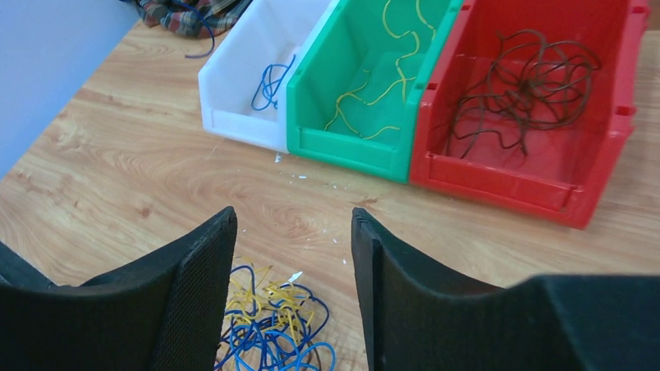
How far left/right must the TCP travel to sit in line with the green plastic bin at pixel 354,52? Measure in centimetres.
Lining my fingers up with the green plastic bin at pixel 354,52 takes a sideways move of 5.5 centimetres to the right.

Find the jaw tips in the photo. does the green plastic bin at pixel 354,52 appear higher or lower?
The green plastic bin at pixel 354,52 is higher in the photo.

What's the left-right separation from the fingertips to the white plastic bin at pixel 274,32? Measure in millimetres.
I need to move sideways to line up with the white plastic bin at pixel 274,32, and the move is 39 millimetres to the left.

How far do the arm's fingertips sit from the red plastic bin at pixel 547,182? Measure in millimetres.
Straight-line range from the fingertips to the red plastic bin at pixel 547,182: 186 millimetres.

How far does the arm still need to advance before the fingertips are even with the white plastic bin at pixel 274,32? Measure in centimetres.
The approach depth from the fingertips to the white plastic bin at pixel 274,32 is about 34.5 centimetres.

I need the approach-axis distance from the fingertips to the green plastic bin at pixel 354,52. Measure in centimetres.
Along where the gripper points, the separation between its tips and the green plastic bin at pixel 354,52 is 27.2 centimetres.

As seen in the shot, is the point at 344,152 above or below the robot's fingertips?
The point at 344,152 appears above the robot's fingertips in the shot.

